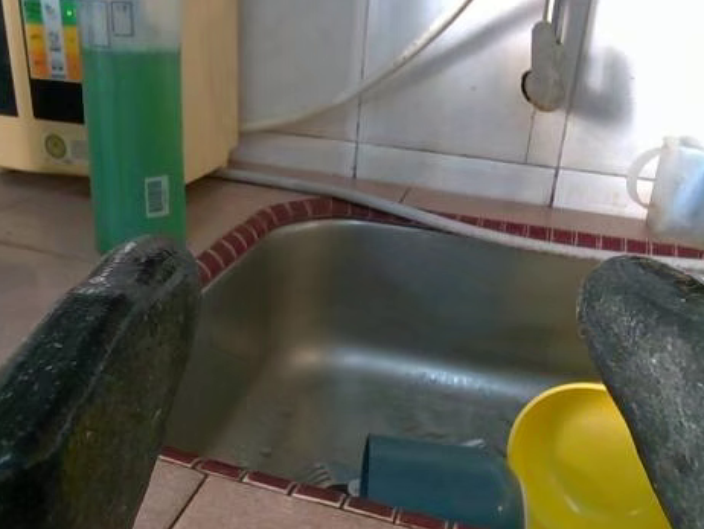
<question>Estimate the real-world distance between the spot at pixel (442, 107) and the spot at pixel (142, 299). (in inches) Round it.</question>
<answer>21 inches</answer>
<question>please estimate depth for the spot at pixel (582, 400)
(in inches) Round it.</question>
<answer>16 inches</answer>
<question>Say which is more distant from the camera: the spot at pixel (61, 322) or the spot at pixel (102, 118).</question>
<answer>the spot at pixel (102, 118)</answer>
